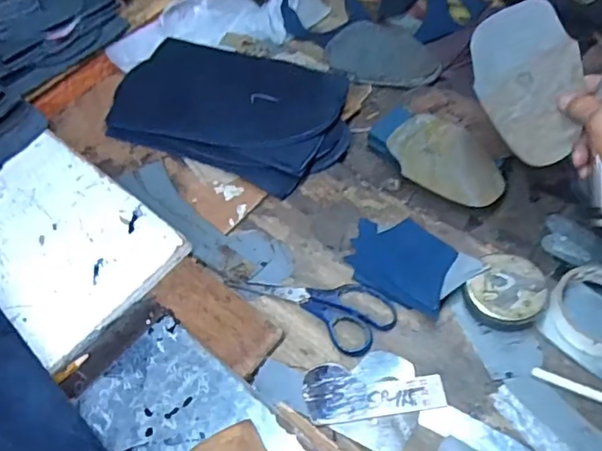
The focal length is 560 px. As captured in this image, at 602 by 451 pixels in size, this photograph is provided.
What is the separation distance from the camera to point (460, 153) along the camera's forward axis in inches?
25.65

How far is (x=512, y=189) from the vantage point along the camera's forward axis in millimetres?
659

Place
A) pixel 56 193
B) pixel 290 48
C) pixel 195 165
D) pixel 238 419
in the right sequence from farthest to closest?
pixel 290 48 → pixel 195 165 → pixel 56 193 → pixel 238 419

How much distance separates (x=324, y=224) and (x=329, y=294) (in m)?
0.097

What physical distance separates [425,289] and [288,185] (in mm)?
206

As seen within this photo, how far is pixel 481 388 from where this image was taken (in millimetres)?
514

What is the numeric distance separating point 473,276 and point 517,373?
97 mm

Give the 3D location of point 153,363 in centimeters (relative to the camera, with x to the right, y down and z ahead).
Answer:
(-14.0, 13.2, 53.7)

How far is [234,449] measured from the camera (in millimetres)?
472

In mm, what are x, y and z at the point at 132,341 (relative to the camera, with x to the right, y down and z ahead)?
(-166, 114, 552)

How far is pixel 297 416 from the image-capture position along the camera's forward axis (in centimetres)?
49.7

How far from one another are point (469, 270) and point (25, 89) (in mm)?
545

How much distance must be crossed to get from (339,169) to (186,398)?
0.321 meters

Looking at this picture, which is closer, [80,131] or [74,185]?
[74,185]

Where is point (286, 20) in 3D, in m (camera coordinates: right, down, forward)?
(-0.022, -0.302, 0.829)

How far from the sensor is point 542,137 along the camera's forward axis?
0.539m

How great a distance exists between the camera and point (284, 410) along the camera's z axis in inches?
19.59

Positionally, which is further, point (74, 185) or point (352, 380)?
point (74, 185)

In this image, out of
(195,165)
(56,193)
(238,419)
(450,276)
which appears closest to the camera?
(238,419)

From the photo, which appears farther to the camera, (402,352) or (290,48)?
(290,48)

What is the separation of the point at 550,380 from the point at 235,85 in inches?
18.88

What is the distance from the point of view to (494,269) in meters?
0.557

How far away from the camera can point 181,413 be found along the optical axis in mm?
506
